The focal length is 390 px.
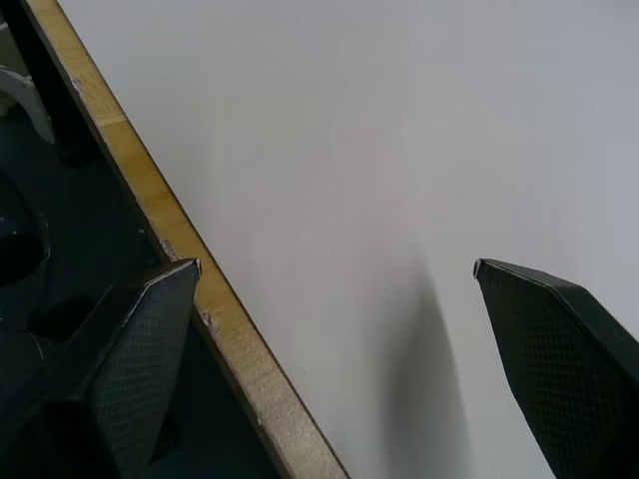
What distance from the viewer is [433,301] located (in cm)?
11.4

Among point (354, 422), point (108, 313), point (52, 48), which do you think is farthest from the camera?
point (52, 48)

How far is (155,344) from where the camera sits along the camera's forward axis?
0.073 meters

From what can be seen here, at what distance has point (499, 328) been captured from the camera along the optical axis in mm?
90

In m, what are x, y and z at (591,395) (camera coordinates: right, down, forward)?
(0.042, 0.025, 0.060)

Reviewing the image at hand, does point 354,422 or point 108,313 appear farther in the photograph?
point 354,422

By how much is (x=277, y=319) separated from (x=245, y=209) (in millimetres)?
37

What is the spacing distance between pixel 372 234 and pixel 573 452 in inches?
2.94

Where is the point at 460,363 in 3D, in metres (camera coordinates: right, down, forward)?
(0.039, 0.035, 0.108)

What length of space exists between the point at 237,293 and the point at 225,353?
17 mm

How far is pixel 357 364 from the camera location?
0.340ft

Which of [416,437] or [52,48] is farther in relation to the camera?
[52,48]

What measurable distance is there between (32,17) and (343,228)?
15.9 cm

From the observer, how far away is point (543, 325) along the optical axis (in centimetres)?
7.1

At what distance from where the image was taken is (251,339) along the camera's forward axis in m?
0.103

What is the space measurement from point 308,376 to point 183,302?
37mm

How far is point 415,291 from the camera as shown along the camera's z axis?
0.116 metres

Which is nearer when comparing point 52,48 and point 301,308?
point 301,308

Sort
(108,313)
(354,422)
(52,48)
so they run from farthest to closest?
(52,48), (354,422), (108,313)

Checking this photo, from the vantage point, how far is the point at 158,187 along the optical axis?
0.126 meters

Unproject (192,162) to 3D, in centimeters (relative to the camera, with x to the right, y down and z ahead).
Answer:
(-4.3, -2.5, 13.1)

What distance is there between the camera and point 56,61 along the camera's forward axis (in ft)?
0.502

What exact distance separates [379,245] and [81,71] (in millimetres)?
131
